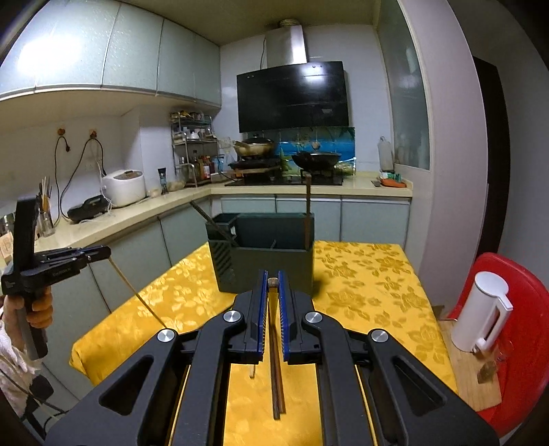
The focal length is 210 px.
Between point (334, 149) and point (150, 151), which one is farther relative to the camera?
point (334, 149)

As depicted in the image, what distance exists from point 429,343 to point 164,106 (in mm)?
1819

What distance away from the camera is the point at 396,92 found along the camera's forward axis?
1.001 meters

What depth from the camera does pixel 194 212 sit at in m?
1.183

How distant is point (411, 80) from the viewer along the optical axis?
2.246 ft

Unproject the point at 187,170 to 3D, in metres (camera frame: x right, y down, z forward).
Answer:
(-0.635, -0.407, 1.449)

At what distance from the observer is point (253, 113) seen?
146.8 centimetres

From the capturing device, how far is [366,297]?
38.6 centimetres

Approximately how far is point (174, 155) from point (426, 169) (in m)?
1.624

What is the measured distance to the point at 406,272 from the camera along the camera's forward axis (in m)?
0.446

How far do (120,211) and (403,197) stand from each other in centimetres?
148.0

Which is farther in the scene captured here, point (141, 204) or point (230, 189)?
point (230, 189)

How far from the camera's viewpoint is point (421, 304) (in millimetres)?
330

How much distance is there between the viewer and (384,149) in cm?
126.9

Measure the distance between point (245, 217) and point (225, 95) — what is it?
168.6cm

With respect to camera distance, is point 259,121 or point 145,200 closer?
point 145,200

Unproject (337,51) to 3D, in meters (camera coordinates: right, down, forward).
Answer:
(0.512, -1.376, 1.196)

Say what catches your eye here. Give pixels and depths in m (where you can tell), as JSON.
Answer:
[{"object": "wooden chopstick", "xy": [273, 282]}, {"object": "red chair", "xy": [525, 309]}, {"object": "dark green utensil holder", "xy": [271, 261], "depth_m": 0.392}, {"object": "white kettle", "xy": [480, 316]}]
